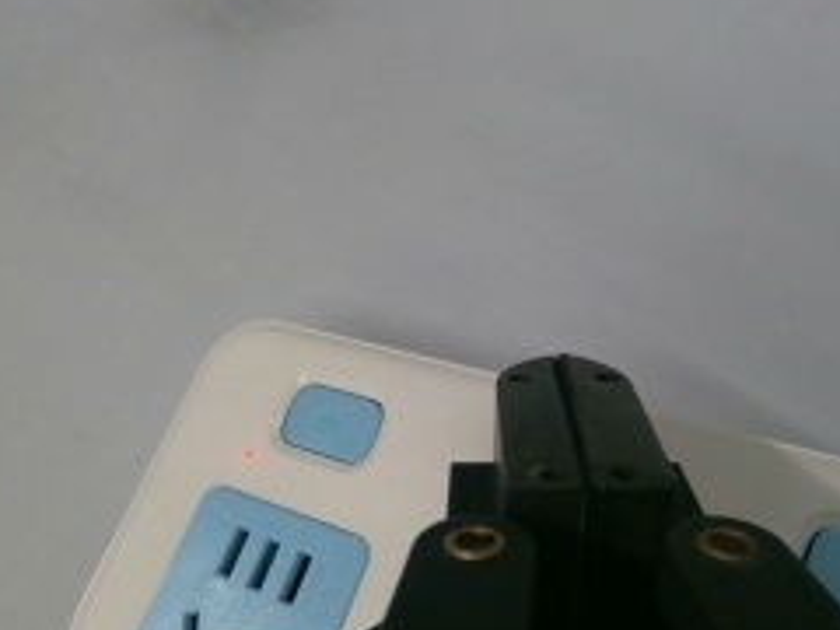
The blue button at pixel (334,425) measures 1.1 cm across.
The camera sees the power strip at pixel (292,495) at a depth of 12.2 cm.
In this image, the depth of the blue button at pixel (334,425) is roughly 12.5 cm.
